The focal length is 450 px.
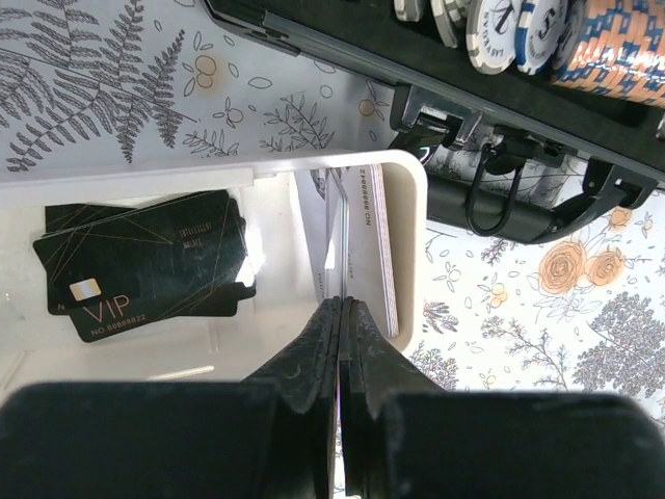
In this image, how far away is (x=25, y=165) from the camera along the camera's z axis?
0.632ft

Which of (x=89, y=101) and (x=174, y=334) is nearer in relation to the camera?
(x=89, y=101)

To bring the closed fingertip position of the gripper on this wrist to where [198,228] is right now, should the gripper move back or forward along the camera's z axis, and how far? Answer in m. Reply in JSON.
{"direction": "forward", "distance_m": 0.064}

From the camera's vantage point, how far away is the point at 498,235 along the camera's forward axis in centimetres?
25.1

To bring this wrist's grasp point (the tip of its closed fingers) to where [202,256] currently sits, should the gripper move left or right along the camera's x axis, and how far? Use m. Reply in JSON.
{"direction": "left", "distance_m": 0.067}

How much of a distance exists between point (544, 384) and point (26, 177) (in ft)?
1.148

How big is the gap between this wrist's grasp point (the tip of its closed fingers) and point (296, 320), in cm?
9.9

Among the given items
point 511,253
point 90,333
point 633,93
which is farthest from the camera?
point 511,253

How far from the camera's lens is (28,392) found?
0.034 meters

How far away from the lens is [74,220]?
0.647ft

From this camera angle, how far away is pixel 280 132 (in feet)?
0.713

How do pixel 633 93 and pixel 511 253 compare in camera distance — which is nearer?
pixel 633 93

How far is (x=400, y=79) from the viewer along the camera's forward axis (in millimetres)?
175

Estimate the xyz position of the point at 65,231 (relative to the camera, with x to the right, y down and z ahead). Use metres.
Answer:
(-0.116, -0.008, 0.198)

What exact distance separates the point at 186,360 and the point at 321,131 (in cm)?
13.0

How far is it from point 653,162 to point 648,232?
115mm

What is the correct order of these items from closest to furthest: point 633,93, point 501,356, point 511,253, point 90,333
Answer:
point 633,93
point 90,333
point 511,253
point 501,356

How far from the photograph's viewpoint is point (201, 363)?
8.56 inches

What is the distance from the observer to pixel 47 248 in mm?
198

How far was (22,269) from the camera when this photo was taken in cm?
20.0

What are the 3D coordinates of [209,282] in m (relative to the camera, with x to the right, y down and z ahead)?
(-0.060, 0.016, 0.223)

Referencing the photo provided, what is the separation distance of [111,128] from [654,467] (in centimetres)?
21.6

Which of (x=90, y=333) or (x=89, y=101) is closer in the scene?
(x=89, y=101)

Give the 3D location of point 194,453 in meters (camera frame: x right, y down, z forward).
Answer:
(-0.009, 0.014, 0.030)

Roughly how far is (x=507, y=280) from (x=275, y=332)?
6.10 inches

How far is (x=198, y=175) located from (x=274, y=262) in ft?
0.315

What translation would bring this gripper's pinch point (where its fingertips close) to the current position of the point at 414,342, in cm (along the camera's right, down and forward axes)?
(3.4, 2.2, 5.4)
